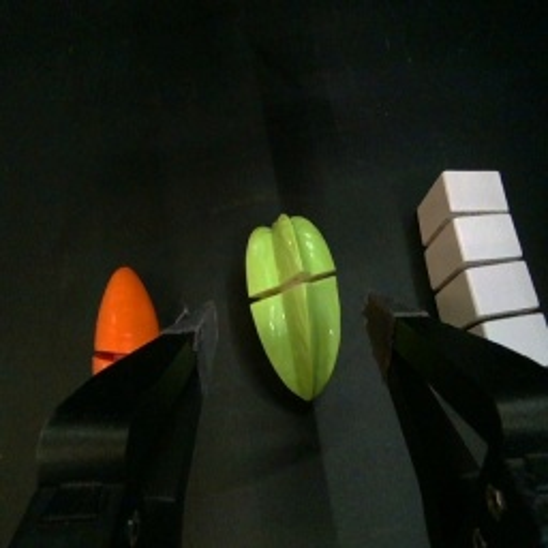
**Width across the starfruit, please. No need to be exact.**
5 centimeters

**What's the spatial distance between the starfruit at column 298, row 305 and the white block at column 478, row 257? No need to be exact.**
10 centimeters

